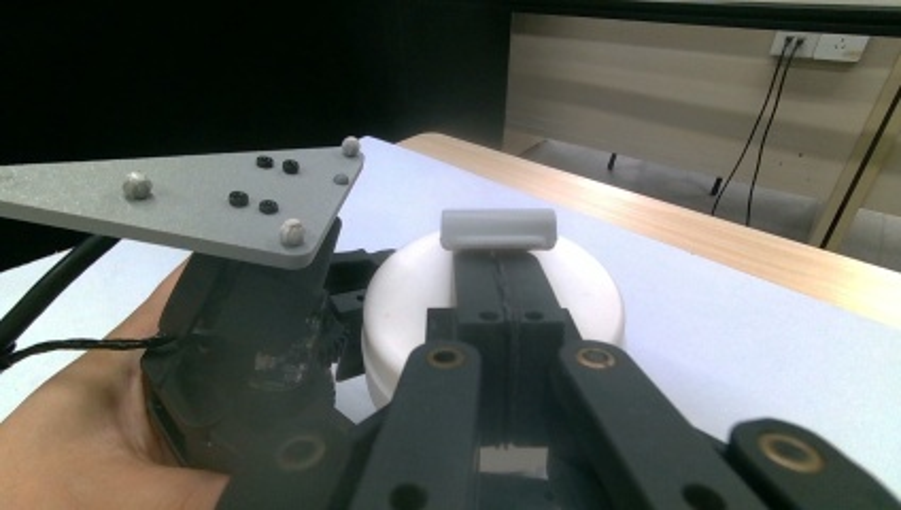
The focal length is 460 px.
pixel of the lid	(574, 279)
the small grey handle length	2.8 cm
